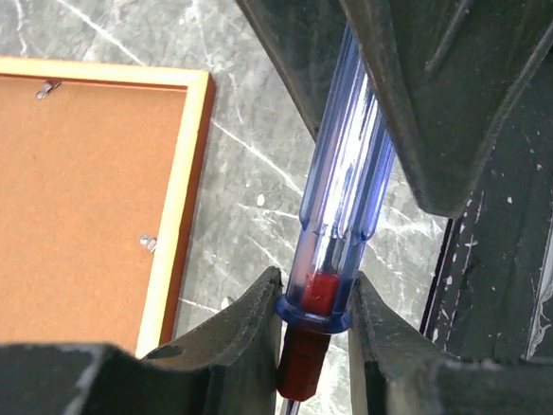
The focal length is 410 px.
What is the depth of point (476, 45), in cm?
8.8
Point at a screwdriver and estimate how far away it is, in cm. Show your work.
Position in the image: (352, 160)
Endpoints: (299, 237), (362, 253)
Size in pixels = √((362 − 299)² + (253 − 237)²) = 65 px
Real size ≈ 1.8 cm
Depth = focal length × real size ÷ size in pixels = 410 × 1.8 ÷ 65 = 11.4 cm
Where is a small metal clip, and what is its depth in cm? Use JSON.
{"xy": [51, 84], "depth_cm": 31.3}
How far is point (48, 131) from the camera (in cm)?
30.5
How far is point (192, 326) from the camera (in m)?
0.279
